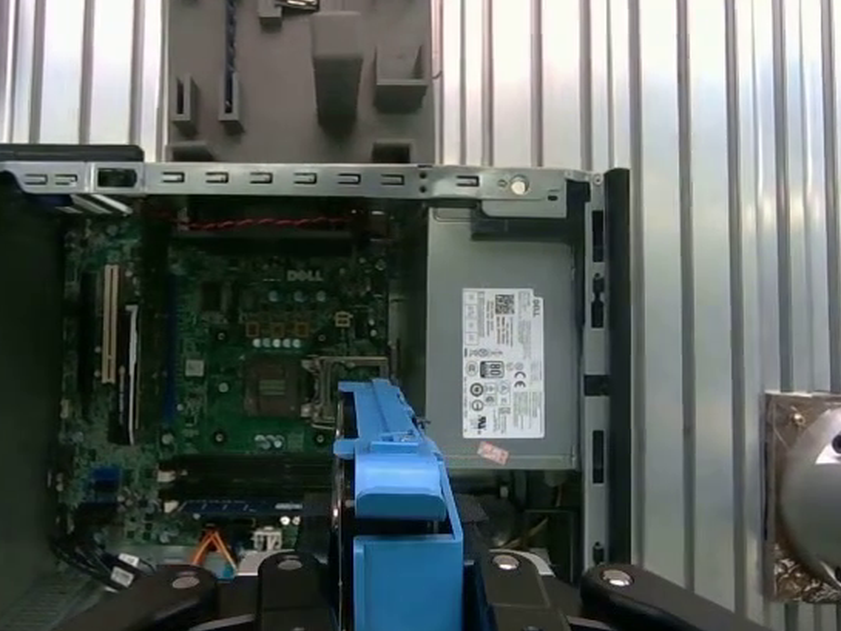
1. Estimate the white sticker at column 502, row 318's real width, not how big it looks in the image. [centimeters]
In reality, the white sticker at column 502, row 318 is 4.2 centimeters wide.
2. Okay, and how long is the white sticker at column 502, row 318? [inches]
The span of the white sticker at column 502, row 318 along its longest direction is 3.0 inches.
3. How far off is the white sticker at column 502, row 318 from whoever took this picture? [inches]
Measured from the camera, the white sticker at column 502, row 318 is 12.6 inches away.
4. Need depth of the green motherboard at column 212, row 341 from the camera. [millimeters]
From the viewpoint of this photo, the green motherboard at column 212, row 341 is 456 millimeters away.
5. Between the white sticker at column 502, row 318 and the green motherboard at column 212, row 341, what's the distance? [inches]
Between the white sticker at column 502, row 318 and the green motherboard at column 212, row 341, the distance is 9.0 inches.
